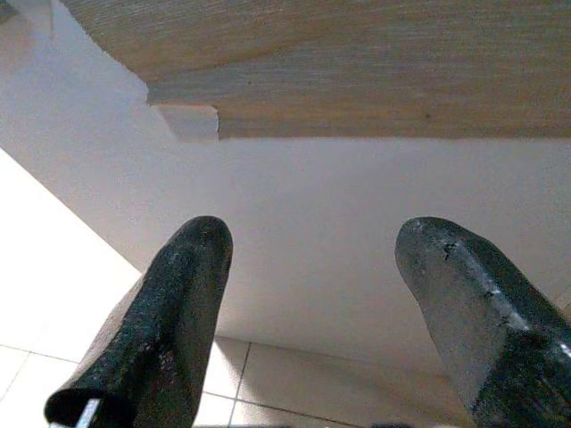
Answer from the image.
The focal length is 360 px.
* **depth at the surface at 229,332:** 0.767m
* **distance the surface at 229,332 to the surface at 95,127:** 0.587m
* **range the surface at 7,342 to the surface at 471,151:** 1.084m
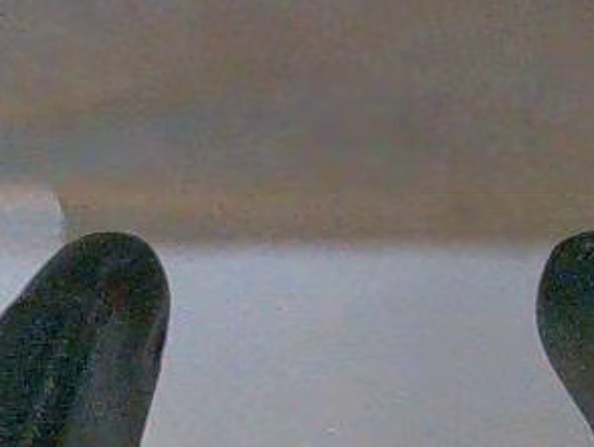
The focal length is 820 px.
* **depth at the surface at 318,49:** 0.197m
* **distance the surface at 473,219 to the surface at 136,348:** 0.159m
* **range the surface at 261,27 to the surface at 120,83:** 0.046m
